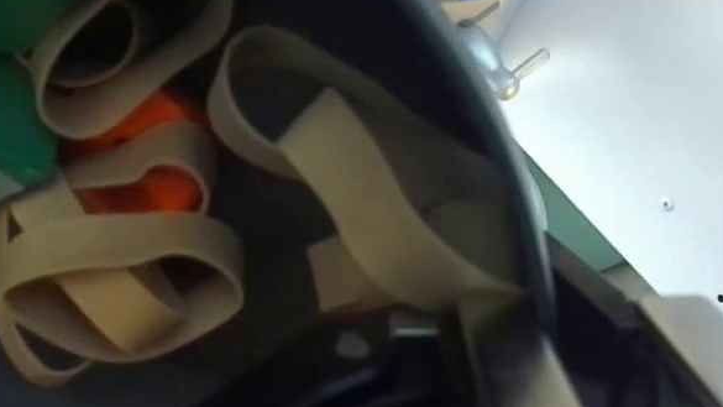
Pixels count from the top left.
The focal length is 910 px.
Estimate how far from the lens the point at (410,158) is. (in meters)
about 0.147 m
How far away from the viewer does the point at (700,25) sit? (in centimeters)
about 50.0 cm
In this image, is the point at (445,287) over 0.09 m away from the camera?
yep
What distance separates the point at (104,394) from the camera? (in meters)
about 0.211 m
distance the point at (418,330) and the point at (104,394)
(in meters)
about 0.113 m
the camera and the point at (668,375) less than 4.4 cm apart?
nope
